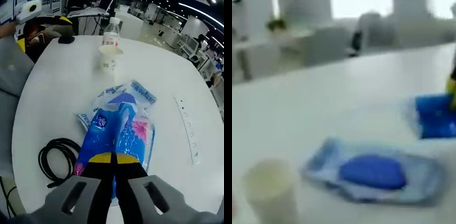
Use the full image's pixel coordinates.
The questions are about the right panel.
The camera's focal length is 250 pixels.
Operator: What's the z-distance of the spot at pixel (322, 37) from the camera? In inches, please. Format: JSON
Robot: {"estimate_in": 68.6}
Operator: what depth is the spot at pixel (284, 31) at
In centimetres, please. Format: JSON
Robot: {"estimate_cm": 341.8}
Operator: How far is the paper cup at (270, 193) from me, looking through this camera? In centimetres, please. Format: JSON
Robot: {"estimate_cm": 24.1}
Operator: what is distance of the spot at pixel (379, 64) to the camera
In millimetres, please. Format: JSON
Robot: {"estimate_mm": 1150}
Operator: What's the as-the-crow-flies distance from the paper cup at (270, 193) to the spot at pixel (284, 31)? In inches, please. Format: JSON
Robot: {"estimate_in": 138.3}
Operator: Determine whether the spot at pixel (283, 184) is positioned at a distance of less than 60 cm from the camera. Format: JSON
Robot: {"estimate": true}
